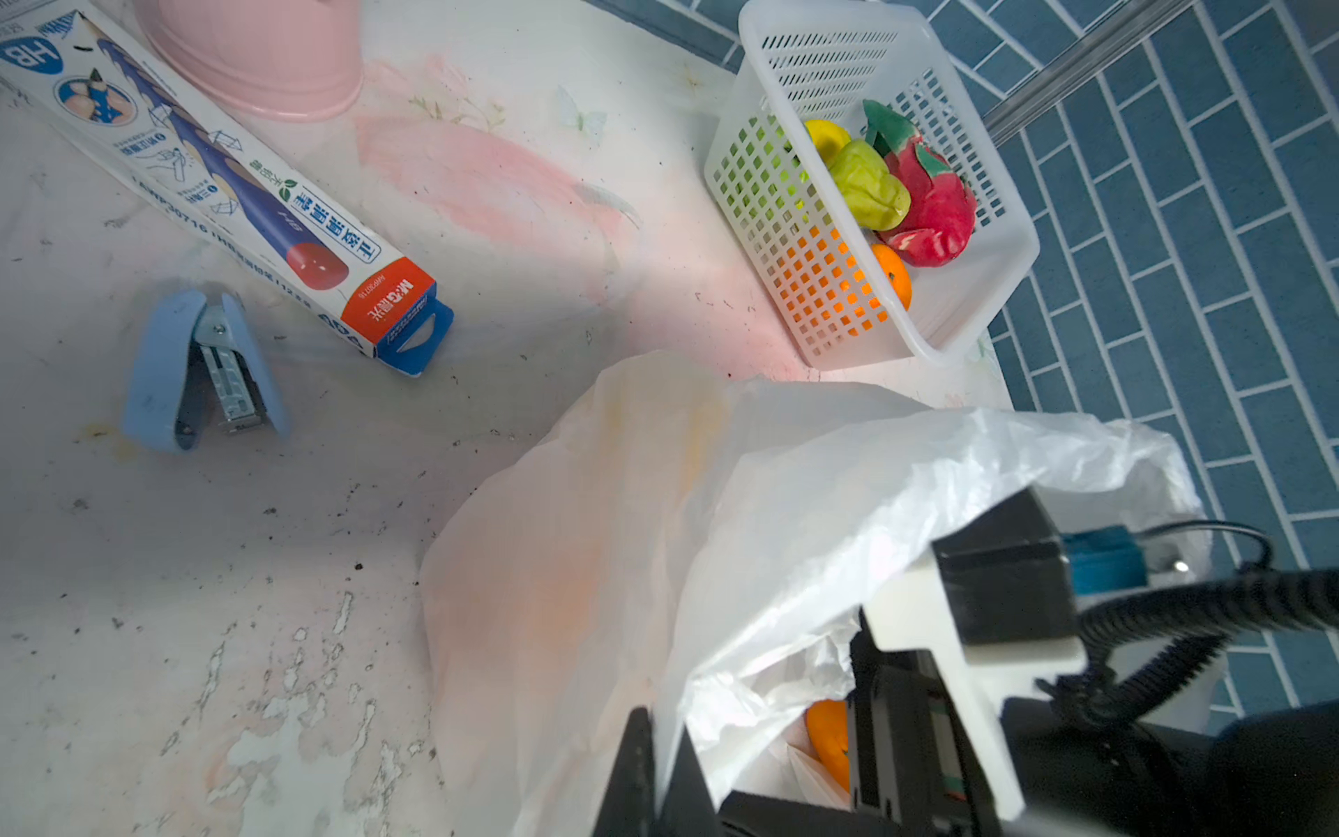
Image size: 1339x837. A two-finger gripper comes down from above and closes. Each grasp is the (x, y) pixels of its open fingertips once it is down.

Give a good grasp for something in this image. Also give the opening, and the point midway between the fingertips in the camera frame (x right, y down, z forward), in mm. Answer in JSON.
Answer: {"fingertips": [[83, 432], [294, 349]], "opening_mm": 74, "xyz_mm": [-192, -25, 198]}

